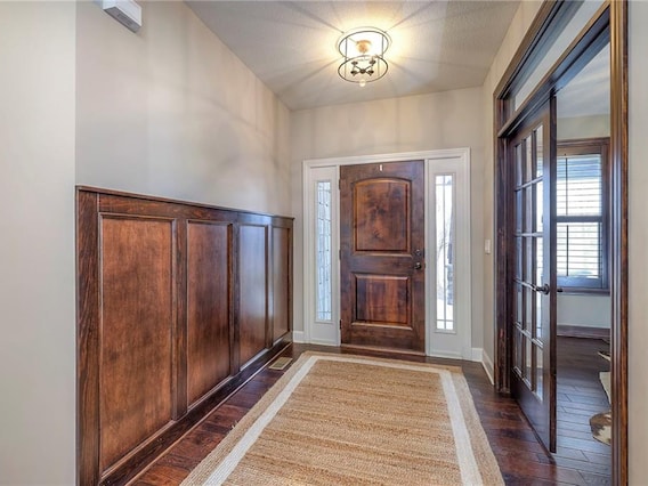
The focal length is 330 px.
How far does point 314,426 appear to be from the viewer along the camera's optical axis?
2019 millimetres

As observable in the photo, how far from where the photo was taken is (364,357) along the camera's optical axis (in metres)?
3.20

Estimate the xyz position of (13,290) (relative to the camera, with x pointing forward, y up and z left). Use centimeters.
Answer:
(118, -18, 115)

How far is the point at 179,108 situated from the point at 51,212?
1018mm

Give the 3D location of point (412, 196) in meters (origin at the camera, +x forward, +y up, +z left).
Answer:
(3.34, 0.47, -0.90)

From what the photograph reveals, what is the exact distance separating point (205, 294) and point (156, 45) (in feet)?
4.97

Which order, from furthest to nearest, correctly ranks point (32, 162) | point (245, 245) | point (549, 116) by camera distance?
point (245, 245) > point (549, 116) > point (32, 162)

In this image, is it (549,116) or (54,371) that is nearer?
(54,371)

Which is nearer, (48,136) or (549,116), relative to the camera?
(48,136)

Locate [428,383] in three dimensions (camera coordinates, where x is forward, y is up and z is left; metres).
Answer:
(2.63, -1.14, -0.84)

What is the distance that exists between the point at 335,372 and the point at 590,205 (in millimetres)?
3647

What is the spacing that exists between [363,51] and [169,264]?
204cm

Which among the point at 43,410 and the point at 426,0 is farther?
the point at 426,0

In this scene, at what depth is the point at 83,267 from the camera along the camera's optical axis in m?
1.35

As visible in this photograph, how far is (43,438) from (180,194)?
1.31 meters

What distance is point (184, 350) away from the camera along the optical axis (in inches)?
77.7

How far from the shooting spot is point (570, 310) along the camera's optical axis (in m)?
4.03

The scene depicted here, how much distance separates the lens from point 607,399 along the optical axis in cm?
240

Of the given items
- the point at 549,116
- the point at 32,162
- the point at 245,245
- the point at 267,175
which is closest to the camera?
the point at 32,162

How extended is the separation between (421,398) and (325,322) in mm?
1461

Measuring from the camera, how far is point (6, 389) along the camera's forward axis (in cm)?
117

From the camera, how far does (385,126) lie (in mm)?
3428

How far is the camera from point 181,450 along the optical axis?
1795 millimetres
